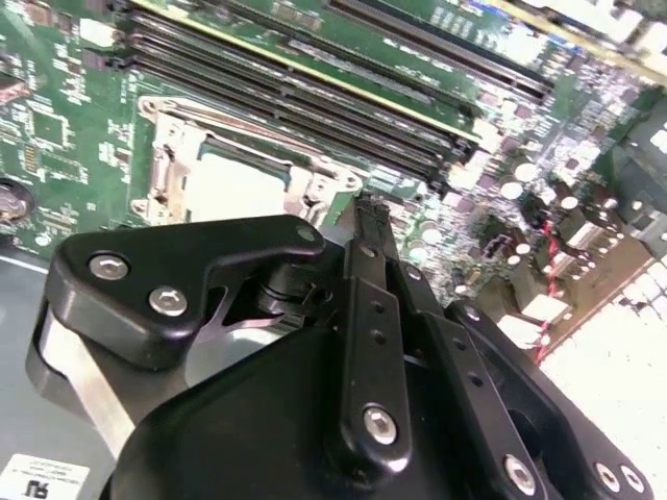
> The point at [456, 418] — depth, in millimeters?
About 74 mm
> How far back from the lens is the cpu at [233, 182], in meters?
About 0.190 m
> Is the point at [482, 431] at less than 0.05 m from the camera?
Nope
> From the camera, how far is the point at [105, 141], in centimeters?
About 19.0 cm
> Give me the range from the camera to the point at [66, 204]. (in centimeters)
About 21.6 cm
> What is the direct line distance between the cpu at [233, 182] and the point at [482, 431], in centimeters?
About 15.2 cm
